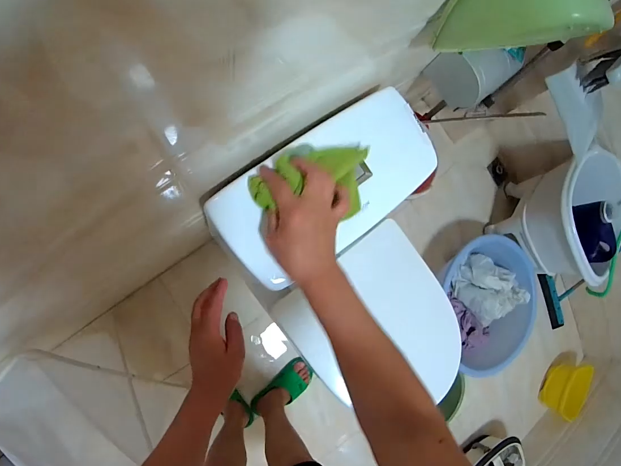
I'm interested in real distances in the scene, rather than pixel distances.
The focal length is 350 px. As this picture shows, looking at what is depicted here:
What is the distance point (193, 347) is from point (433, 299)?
54.6cm

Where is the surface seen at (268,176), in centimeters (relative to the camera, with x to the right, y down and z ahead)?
(-5.0, -6.7, 41.2)

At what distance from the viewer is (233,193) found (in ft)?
1.407

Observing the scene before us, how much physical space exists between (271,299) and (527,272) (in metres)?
1.051

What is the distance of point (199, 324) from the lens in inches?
15.48

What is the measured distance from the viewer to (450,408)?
1250 mm

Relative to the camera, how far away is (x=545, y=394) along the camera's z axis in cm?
141.9

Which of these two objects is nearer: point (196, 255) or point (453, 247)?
point (196, 255)

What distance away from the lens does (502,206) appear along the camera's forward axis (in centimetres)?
140.3

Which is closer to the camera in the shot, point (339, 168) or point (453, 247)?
point (339, 168)

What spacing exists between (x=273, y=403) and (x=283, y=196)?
2.869 feet

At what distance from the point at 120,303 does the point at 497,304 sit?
1.278 m

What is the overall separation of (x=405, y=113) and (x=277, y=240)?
287 mm

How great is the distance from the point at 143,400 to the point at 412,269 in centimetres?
88.0

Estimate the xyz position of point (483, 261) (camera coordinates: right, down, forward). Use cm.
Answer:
(67.0, 11.1, 122.1)

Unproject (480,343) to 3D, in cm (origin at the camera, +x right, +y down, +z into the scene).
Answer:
(67.1, 42.3, 119.1)

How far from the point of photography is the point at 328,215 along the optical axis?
0.411m

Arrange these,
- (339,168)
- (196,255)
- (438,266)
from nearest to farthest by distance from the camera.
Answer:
(339,168)
(196,255)
(438,266)

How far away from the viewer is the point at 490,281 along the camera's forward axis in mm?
1129

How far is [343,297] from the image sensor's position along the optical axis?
1.268ft

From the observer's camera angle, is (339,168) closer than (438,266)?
Yes

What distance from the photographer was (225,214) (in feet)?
1.398

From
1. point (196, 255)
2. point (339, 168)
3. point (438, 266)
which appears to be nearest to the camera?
point (339, 168)
